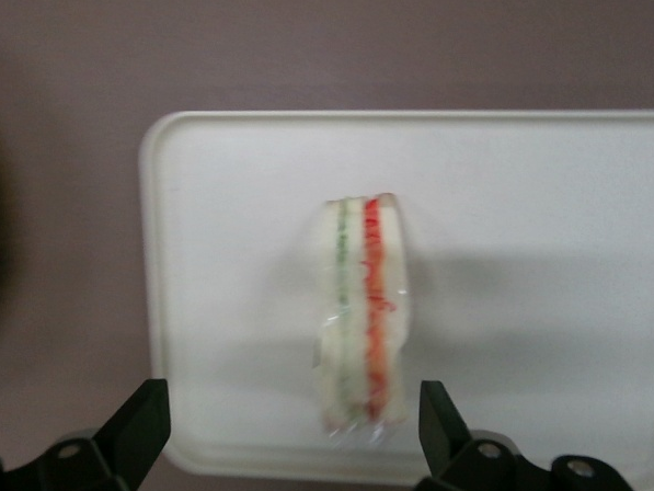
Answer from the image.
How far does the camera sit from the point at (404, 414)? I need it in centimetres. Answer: about 25.1 centimeters
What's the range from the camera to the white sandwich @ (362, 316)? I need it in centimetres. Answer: about 25.2 centimeters
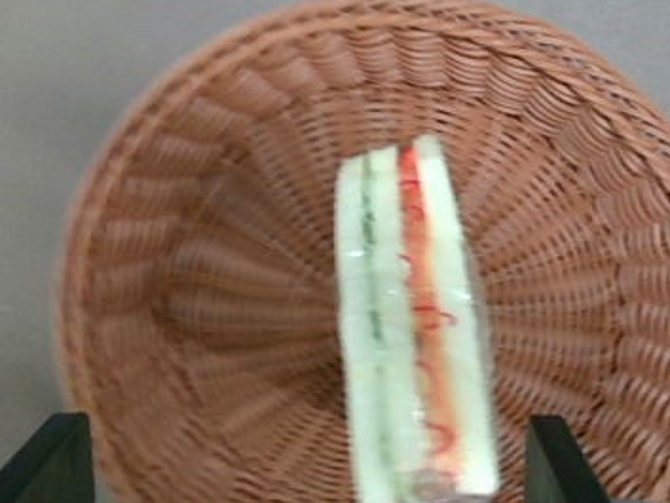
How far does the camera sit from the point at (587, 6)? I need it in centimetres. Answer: about 32.9 centimeters
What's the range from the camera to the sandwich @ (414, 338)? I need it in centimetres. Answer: about 27.1 centimeters
